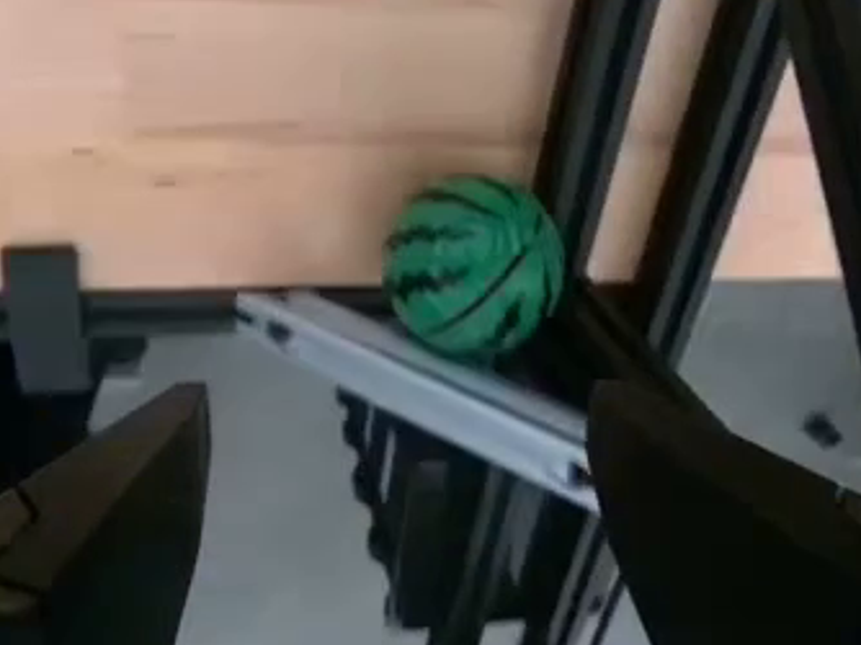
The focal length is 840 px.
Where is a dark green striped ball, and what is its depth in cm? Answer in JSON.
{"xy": [470, 267], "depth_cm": 26.3}
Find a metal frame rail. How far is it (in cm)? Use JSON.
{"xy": [418, 393], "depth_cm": 28.1}
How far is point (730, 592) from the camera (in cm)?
7.6
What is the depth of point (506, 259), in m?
0.261
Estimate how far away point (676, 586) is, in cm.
8.5
